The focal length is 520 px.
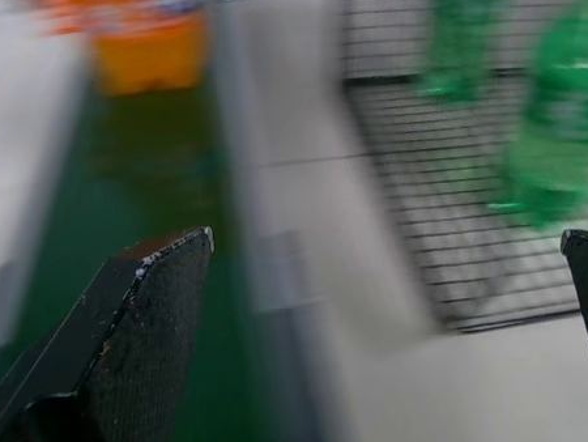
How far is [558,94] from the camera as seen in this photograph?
259 millimetres

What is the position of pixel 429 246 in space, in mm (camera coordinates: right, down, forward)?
(78, 15, 293)

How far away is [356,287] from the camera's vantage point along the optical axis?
27.1 centimetres

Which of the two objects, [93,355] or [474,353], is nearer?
[93,355]

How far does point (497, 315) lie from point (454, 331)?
26 mm

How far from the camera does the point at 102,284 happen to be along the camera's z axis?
0.07m

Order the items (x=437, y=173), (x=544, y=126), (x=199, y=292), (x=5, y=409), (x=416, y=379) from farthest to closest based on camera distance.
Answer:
(x=437, y=173) > (x=544, y=126) > (x=416, y=379) > (x=199, y=292) > (x=5, y=409)

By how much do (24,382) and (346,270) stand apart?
227mm

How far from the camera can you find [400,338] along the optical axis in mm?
244

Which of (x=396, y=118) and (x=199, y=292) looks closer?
(x=199, y=292)

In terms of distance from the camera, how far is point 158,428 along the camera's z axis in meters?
0.08

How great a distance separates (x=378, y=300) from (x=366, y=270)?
22 millimetres

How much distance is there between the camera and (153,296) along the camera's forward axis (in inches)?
2.99

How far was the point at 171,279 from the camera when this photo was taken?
8.3 cm

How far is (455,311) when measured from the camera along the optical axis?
254 millimetres

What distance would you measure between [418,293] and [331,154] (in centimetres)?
13.6

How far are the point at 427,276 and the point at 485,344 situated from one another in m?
0.05

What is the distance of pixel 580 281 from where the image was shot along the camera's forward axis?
93 millimetres

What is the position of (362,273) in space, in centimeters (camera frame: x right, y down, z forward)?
(3.7, 2.8, 27.8)

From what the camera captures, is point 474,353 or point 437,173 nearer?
point 474,353

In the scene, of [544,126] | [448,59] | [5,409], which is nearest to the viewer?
[5,409]

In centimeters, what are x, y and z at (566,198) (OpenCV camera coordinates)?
(16.0, -1.3, 29.0)

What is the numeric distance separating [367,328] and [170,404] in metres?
0.18
